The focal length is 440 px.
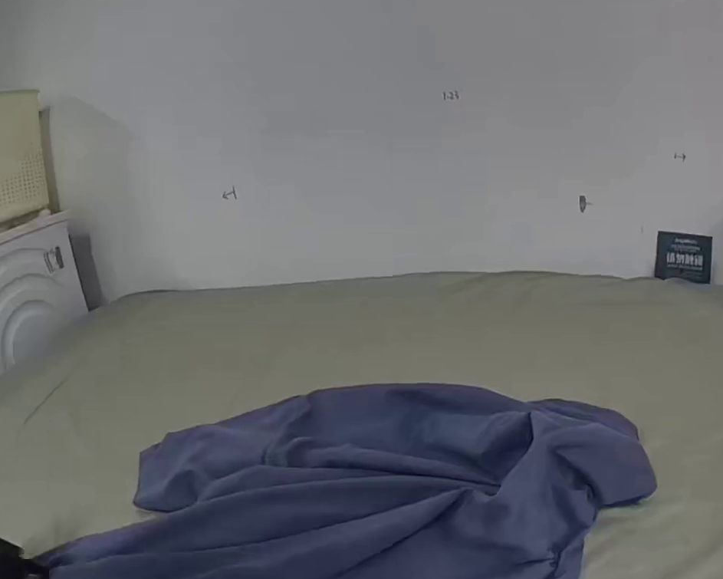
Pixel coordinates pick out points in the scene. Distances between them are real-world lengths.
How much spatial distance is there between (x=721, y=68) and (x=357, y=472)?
133.0 centimetres

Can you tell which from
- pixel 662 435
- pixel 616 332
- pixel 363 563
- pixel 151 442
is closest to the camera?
pixel 363 563

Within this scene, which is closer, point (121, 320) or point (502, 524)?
point (502, 524)

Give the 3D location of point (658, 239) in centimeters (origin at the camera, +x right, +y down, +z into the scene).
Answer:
(78.6, -18.1, 100.9)

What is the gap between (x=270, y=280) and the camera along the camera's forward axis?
1319mm

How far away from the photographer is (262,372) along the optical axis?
2.063ft

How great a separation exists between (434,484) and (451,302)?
558mm

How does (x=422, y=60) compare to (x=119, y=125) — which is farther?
(x=119, y=125)

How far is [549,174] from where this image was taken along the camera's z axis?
1052 mm

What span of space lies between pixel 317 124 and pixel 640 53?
867 mm

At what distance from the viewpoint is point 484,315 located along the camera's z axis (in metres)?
0.756

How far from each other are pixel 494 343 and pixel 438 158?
0.642 meters

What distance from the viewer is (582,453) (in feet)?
0.930

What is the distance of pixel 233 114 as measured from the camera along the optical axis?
3.986 feet

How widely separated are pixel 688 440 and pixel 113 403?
772 mm

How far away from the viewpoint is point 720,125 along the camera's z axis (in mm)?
878

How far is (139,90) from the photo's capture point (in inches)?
49.64

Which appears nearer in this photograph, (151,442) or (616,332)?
(151,442)

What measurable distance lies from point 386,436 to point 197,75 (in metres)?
1.246

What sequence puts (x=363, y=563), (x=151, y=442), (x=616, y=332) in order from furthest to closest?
(x=616, y=332), (x=151, y=442), (x=363, y=563)

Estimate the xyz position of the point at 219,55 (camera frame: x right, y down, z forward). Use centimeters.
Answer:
(-43.3, -70.7, 117.7)

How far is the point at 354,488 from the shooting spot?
1.116 ft

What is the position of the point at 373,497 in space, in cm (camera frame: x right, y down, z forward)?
(0.6, 17.0, 33.2)
